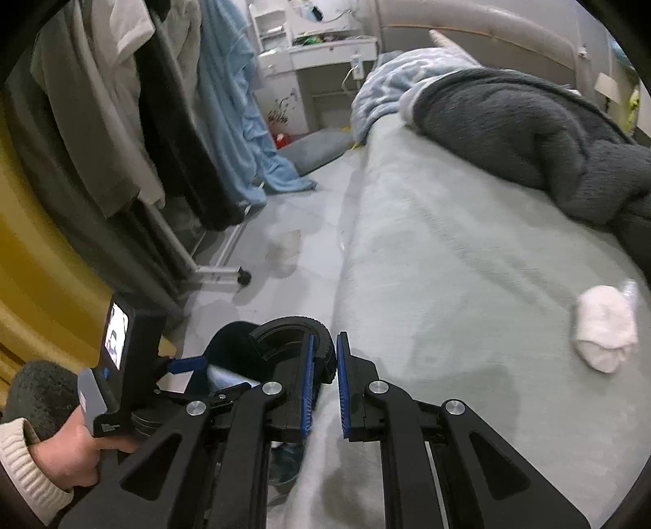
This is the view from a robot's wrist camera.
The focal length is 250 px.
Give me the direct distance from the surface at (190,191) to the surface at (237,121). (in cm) 52.5 cm
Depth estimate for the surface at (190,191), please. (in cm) 47.1 cm
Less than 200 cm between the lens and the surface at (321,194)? Yes
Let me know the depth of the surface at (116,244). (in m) 0.471 m
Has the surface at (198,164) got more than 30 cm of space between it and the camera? Yes
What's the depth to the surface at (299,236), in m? 0.915 m
